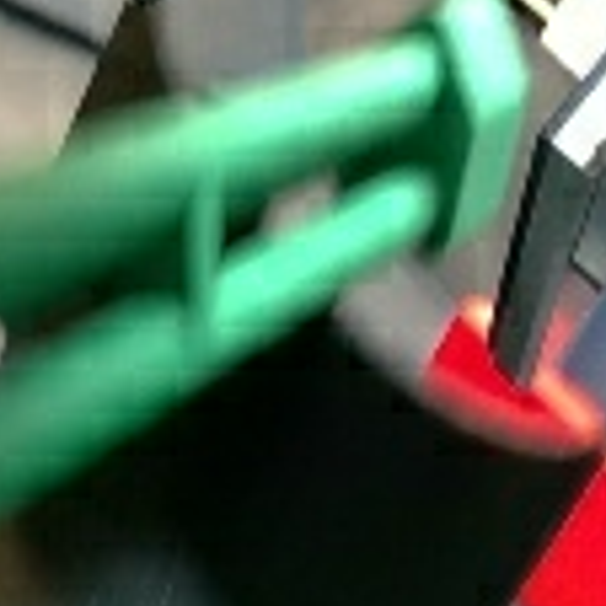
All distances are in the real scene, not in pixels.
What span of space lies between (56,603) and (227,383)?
4.6 cm

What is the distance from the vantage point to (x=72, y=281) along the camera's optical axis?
0.353ft

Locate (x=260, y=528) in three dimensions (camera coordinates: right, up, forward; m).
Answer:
(-0.008, -0.033, 0.163)

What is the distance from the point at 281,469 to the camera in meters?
0.16

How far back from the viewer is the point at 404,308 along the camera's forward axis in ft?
1.59

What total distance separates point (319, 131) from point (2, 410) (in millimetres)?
62

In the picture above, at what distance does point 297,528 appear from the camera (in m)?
0.16

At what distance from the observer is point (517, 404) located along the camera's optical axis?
0.29 meters

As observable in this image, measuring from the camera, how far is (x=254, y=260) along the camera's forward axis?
0.14 m

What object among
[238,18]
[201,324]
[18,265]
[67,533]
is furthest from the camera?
[238,18]

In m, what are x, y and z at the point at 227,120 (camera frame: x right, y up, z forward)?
(-0.011, 0.020, 0.124)

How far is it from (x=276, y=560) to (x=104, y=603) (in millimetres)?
33

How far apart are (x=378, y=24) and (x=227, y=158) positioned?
20.75 inches

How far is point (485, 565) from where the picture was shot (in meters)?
0.14

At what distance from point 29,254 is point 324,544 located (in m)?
0.08

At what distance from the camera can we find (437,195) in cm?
17.6

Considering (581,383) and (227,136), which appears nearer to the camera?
(227,136)

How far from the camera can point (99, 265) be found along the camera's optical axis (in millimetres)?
110

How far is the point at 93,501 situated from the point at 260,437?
0.110 feet

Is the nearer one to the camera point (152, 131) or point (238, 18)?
point (152, 131)

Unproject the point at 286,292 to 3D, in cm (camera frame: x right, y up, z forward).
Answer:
(-0.3, 0.1, 13.9)

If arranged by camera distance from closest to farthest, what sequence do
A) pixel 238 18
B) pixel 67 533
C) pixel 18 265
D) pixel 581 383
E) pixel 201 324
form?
pixel 18 265 < pixel 201 324 < pixel 67 533 < pixel 581 383 < pixel 238 18

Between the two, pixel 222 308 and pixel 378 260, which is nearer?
pixel 222 308
